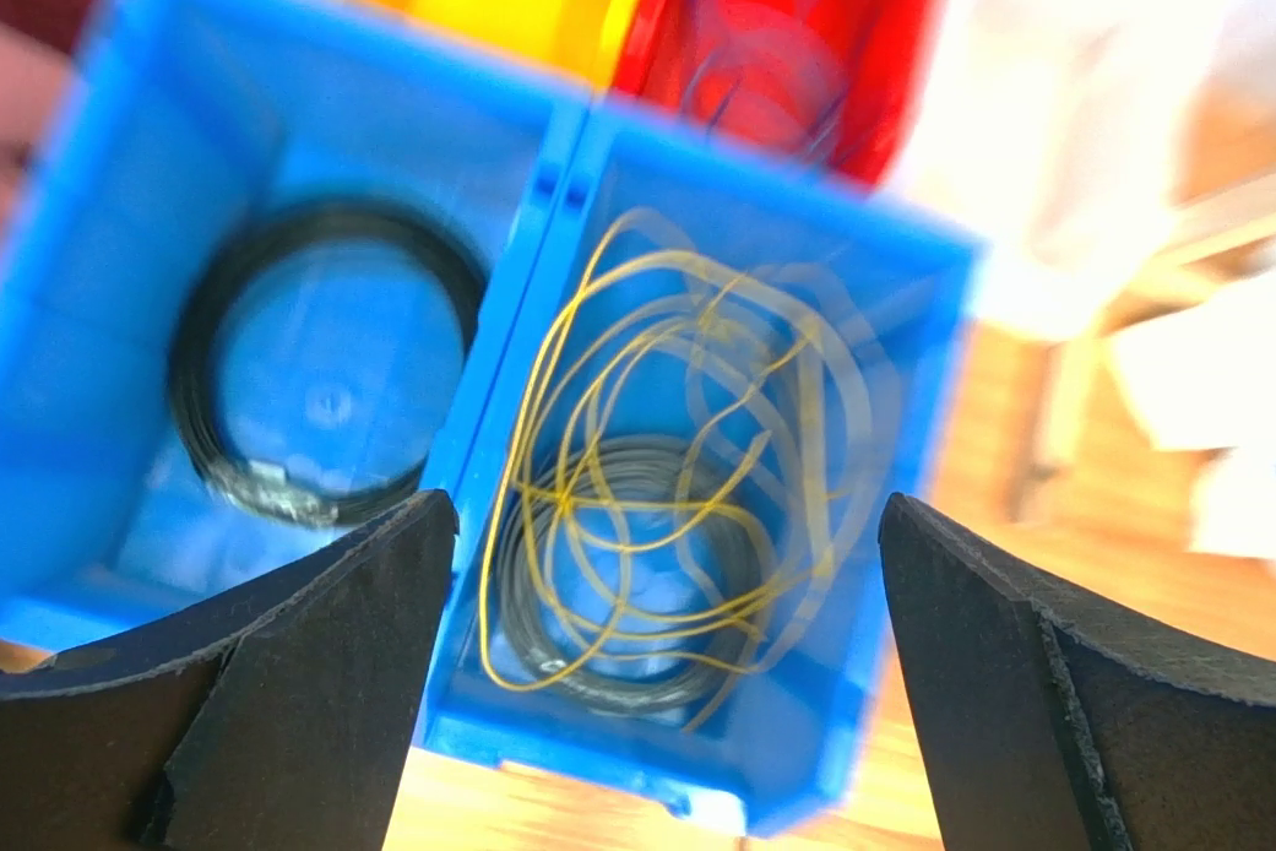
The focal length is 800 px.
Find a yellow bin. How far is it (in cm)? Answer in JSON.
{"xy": [553, 12], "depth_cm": 38.7}
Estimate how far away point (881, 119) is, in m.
0.34
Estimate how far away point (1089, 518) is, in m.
0.41
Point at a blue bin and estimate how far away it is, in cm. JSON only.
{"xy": [264, 98], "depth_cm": 31.0}
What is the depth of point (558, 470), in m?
0.35
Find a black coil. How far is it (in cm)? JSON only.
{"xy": [330, 221], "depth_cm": 35.2}
